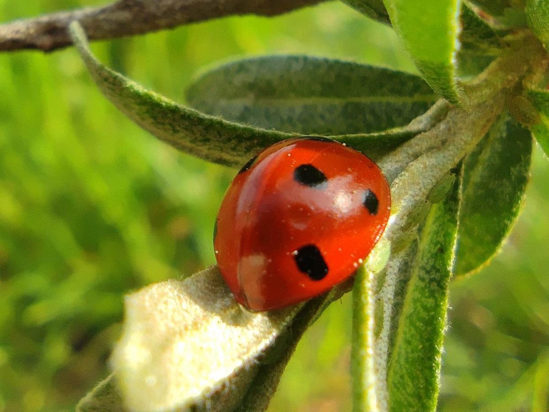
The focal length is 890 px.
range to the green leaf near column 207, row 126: 2.9 centimeters.
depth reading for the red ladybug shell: 2.9 centimeters.
